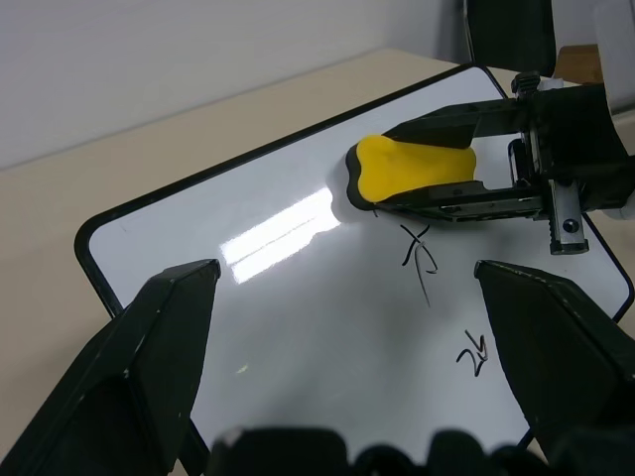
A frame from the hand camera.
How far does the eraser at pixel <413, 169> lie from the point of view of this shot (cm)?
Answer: Maybe 19.5 cm.
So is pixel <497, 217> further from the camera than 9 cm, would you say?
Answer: Yes
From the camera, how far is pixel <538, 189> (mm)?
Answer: Somewhere near 176 mm.
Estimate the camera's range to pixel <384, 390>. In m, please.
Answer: About 0.173 m from the camera.
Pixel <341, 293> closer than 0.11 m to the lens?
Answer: No
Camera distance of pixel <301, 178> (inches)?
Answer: 7.5 in.
